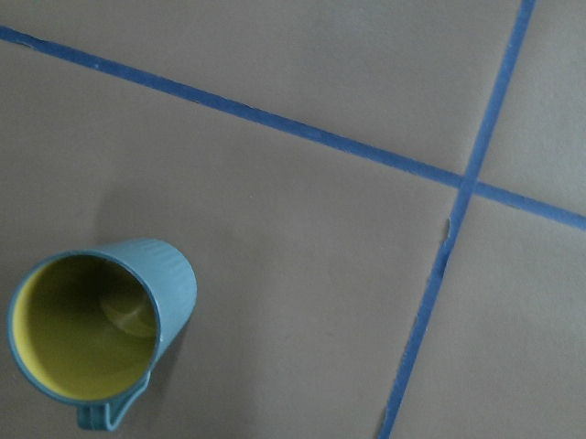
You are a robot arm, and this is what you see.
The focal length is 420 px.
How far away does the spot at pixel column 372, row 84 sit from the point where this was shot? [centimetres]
31.3 cm
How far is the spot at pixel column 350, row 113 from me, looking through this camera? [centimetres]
31.4 cm
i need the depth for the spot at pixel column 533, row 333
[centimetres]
32.2 cm
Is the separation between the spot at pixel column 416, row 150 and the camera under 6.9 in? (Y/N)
N
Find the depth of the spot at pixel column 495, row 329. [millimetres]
322 mm
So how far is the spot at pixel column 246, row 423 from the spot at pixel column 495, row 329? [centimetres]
20.3 cm
